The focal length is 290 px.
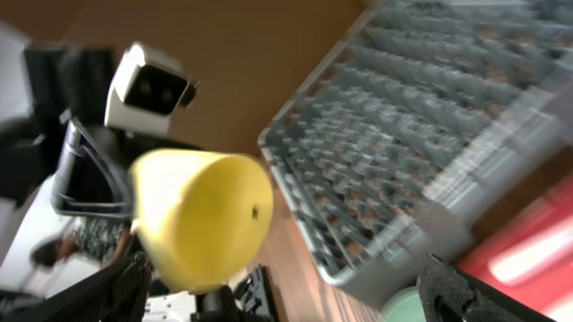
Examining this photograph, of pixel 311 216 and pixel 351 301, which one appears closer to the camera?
pixel 351 301

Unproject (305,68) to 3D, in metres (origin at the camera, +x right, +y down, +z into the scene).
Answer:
(0.061, -0.257, 0.813)

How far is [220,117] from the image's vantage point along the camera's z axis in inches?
33.40

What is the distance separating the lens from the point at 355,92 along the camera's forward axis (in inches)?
25.90

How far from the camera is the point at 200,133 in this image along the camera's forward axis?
861 mm

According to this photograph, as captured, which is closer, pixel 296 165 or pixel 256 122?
pixel 296 165

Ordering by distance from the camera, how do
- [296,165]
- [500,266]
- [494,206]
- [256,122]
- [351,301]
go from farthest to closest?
[256,122] > [296,165] > [351,301] > [494,206] > [500,266]

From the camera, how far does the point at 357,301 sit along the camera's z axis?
43.3 centimetres

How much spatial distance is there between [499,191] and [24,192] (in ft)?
1.674

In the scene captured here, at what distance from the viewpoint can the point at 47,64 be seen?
0.831ft

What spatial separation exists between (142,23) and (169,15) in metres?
0.067

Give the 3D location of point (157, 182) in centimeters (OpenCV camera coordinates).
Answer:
(-6.7, 1.2, 15.3)

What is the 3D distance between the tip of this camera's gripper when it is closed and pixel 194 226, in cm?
7.1

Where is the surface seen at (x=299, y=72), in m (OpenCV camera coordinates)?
(0.044, -0.246, 0.818)

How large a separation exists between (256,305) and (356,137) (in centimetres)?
38.7

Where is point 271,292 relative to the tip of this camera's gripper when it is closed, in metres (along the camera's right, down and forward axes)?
(-0.024, 0.227, 0.480)

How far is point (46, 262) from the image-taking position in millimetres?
2108

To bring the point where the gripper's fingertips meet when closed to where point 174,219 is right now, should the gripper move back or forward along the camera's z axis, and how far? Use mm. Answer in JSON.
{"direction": "forward", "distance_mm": 43}

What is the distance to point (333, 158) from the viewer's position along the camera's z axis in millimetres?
616

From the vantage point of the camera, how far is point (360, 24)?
0.690m

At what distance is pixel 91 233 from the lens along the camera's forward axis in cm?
229.1

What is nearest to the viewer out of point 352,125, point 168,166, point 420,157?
point 168,166

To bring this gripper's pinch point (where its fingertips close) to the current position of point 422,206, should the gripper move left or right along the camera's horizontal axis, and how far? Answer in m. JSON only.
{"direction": "right", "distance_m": 0.158}

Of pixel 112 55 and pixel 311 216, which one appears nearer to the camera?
pixel 112 55

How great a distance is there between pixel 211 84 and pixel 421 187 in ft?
1.951

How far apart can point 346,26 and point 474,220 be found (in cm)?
60.7

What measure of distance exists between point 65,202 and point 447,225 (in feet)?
1.252
